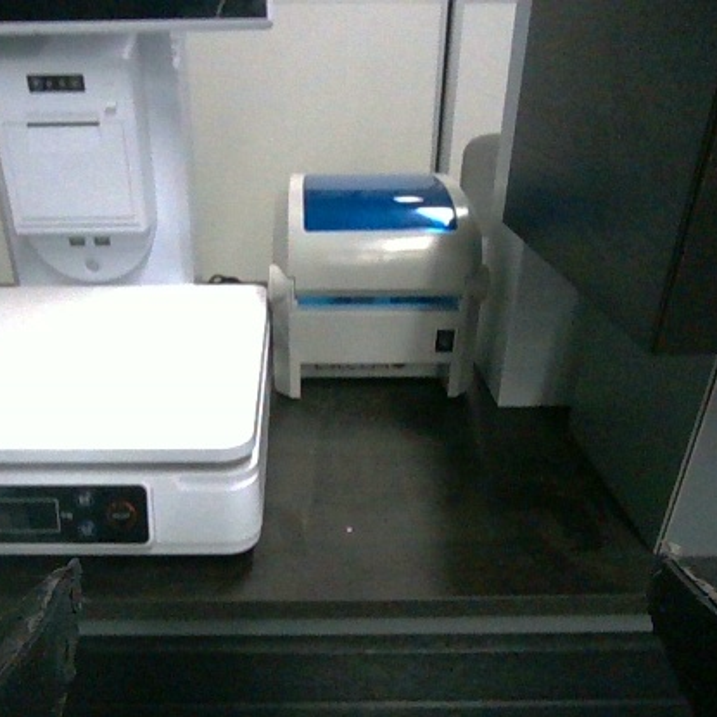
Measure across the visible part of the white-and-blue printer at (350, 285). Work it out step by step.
Physical span ~ 17.8 cm
Edges: (268, 287), (484, 283)
Span in pixels = sqrt((484 - 268)**2 + (287 - 283)**2) = 216 px
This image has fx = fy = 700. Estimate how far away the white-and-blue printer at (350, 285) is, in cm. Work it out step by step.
Distance from the camera = focal length * physical span / span in pixels = 700 * 17.8 / 216 = 57.7 cm
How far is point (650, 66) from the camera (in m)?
0.305
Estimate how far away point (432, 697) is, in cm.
42.1
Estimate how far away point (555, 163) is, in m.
0.436
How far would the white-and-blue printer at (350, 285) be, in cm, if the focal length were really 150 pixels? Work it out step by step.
Distance from the camera = focal length * physical span / span in pixels = 150 * 17.8 / 216 = 12.4 cm
